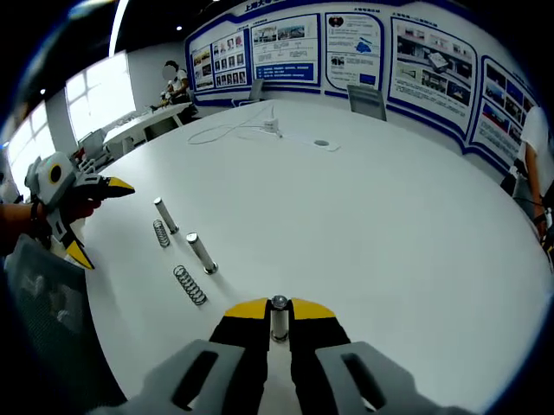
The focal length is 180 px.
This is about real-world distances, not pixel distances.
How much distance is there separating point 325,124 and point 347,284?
1.897 ft

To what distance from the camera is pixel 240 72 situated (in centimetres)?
234.2

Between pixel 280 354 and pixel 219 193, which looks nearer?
pixel 280 354

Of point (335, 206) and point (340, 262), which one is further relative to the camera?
point (335, 206)

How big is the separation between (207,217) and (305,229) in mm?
144

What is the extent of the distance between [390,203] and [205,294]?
0.302 metres

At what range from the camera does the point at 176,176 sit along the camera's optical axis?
0.353 meters

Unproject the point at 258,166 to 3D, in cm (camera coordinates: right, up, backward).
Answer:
(-4.4, 9.7, -36.1)

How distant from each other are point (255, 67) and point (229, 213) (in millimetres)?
2946

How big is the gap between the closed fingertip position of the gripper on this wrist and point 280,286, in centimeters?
5.5

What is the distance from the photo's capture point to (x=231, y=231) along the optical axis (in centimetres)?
23.6

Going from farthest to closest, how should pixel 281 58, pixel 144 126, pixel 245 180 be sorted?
1. pixel 281 58
2. pixel 144 126
3. pixel 245 180

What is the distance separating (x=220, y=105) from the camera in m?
3.156

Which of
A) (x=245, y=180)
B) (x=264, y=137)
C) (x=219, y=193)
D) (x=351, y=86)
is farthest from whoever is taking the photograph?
(x=351, y=86)

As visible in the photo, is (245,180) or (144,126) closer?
(245,180)

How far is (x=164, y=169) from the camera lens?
0.385 m

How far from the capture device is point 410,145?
0.500 m

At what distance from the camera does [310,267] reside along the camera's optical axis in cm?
19.4

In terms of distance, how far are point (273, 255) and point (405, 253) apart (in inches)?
6.80

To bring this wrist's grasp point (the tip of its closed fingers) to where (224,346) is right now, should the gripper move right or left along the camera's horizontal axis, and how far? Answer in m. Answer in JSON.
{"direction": "left", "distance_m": 0.025}

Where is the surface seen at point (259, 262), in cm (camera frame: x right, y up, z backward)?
(-2.4, -5.5, -20.1)

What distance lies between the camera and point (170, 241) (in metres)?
0.223

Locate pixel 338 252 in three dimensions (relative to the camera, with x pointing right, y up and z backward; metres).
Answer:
(0.069, -0.045, -0.207)

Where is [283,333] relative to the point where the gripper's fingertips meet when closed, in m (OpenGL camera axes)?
(-0.001, -0.038, -0.005)

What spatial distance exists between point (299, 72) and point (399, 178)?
7.585 ft

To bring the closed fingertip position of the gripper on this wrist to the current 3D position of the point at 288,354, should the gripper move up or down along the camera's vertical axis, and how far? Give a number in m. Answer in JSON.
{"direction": "down", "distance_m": 0.062}

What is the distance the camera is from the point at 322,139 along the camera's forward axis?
47.2 cm
